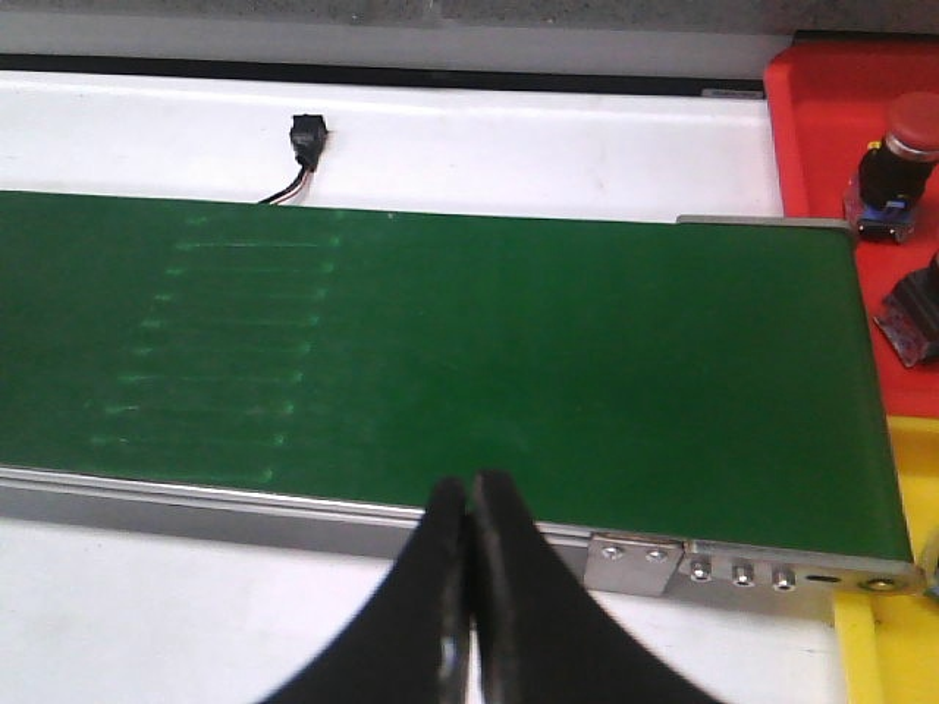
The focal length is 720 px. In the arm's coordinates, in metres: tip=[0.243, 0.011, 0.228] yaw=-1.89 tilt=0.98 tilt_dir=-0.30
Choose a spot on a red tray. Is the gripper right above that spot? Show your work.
Red tray: pixel (829, 88)
Where the gripper would land: (500, 699)
Error right in the picture ≈ 0.218 m
Error up in the picture ≈ 0.350 m
Picture right, in the arm's axes = (cos(yaw), sin(yaw)) = (cos(-1.89), sin(-1.89)) = (-0.314, -0.949)
Picture up, in the arm's axes = (-sin(yaw), cos(yaw)) = (0.949, -0.314)
Move = error right × picture right + error up × picture up = 0.218 × (-0.314, -0.949) + 0.350 × (0.949, -0.314) = (0.264, -0.317) m
New position = tip + move = (0.243, 0.011) + (0.264, -0.317) = (0.507, -0.306) m
Length of the move = √(0.264² + (-0.317)²) = 0.413 m
Lined up (within 0.02 m)? 0.413 ≥ 0.02, so no
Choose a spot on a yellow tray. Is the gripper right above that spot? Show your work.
Yellow tray: pixel (888, 634)
Where the gripper would land: (500, 699)
Error right in the picture ≈ 0.160 m
Error up in the picture ≈ 0.033 m
Picture right, in the arm's axes = (cos(yaw), sin(yaw)) = (cos(-1.89), sin(-1.89)) = (-0.314, -0.949)
Picture up, in the arm's axes = (-sin(yaw), cos(yaw)) = (0.949, -0.314)
Move = error right × picture right + error up × picture up = 0.160 × (-0.314, -0.949) + 0.033 × (0.949, -0.314) = (-0.019, -0.162) m
New position = tip + move = (0.243, 0.011) + (-0.019, -0.162) = (0.224, -0.151) m
Length of the move = √((-0.019)² + (-0.162)²) = 0.163 m
Lined up (within 0.02 m)? 0.163 ≥ 0.02, so no
